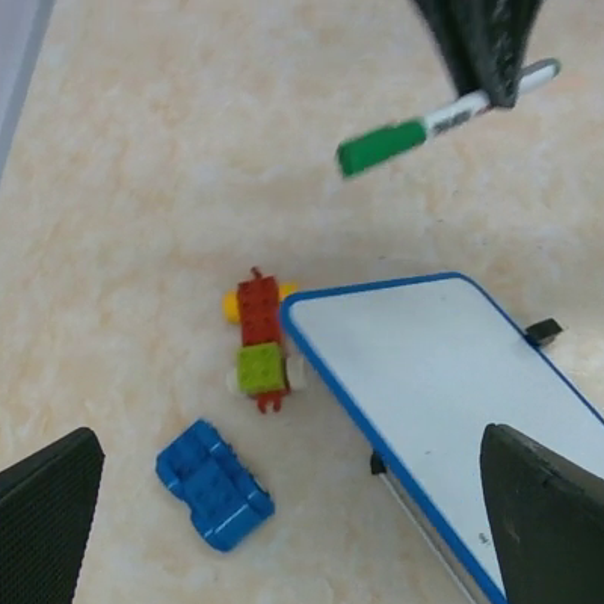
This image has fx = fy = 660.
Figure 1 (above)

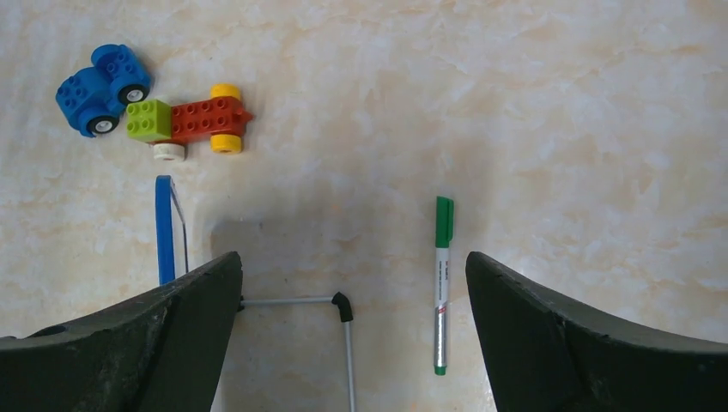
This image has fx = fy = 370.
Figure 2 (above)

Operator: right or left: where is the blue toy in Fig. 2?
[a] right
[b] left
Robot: [b] left
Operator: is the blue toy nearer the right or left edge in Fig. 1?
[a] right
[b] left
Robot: [b] left
